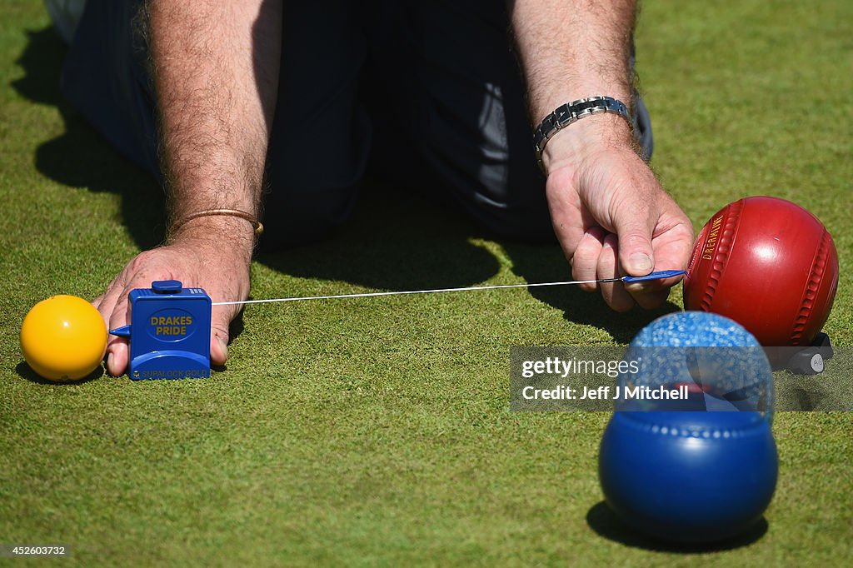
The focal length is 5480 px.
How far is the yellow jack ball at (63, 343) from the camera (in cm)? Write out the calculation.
Edges: (19, 337), (108, 337)
Physical size ≈ 6.6 cm
Size in pixels = 108 - 19 = 89 px
Distance = focal length * physical size / size in pixels = 5480 * 6.6 / 89 = 406.4 cm
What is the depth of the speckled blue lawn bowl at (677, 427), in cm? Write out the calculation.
Edges: (687, 311), (687, 544)
Physical size ≈ 16.6 cm
Size in pixels = 544 - 311 = 233 px
Distance = focal length * physical size / size in pixels = 5480 * 16.6 / 233 = 390.4 cm
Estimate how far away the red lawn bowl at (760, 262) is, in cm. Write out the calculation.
Edges: (685, 271), (838, 271)
Physical size ≈ 11.5 cm
Size in pixels = 838 - 685 = 153 px
Distance = focal length * physical size / size in pixels = 5480 * 11.5 / 153 = 411.9 cm
